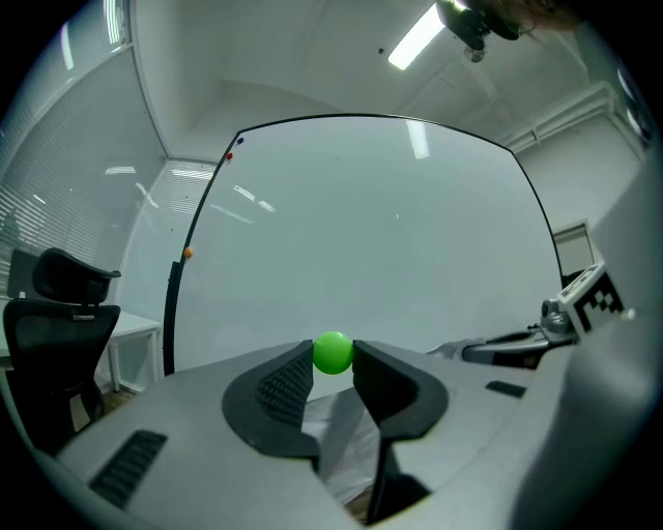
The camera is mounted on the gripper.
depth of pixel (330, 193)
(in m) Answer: ~0.336 meters
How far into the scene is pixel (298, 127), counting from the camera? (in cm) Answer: ~43.0 centimeters
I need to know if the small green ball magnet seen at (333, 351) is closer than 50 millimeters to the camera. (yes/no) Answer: no
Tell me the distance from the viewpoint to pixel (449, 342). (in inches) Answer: ~9.2 inches
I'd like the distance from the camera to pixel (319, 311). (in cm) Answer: ~27.3 centimeters
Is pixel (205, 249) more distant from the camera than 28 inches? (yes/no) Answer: no
